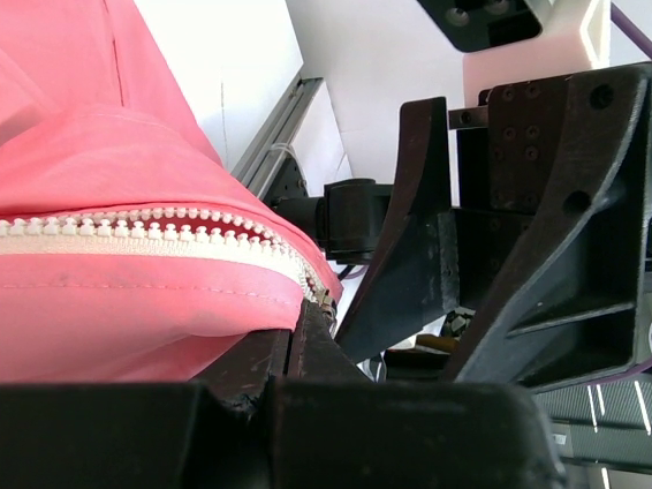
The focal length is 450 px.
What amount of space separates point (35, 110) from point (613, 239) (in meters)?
0.28

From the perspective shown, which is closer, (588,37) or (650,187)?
(650,187)

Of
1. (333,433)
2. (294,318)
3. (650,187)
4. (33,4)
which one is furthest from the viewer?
(33,4)

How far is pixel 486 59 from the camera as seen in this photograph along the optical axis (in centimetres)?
20.0

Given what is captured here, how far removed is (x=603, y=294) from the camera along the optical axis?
161 millimetres

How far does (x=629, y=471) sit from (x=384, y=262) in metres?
5.08

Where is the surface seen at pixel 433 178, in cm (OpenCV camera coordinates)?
(4.8, -2.9, 20.3)

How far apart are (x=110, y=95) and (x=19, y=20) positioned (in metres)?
0.06

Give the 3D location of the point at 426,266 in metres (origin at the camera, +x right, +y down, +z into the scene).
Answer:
(0.046, 0.010, 0.207)

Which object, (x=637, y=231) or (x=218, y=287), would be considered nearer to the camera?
(x=218, y=287)

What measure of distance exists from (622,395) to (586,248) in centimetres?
469.7

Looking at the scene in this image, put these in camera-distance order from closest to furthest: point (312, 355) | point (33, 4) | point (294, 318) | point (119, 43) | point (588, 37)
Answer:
point (312, 355)
point (294, 318)
point (588, 37)
point (33, 4)
point (119, 43)

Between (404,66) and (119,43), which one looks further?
(404,66)

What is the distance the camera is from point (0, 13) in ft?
0.75

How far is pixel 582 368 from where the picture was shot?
0.16 m

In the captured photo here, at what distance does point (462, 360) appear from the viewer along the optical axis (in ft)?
0.46

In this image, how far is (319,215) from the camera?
48.5 cm

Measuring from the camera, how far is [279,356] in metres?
0.09

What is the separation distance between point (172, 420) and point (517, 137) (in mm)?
183

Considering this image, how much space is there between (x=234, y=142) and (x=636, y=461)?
194.15 inches

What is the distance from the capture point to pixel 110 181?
144 mm

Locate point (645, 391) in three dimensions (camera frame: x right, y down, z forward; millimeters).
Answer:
(2738, 1260, 3869)

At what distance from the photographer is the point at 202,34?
0.42m
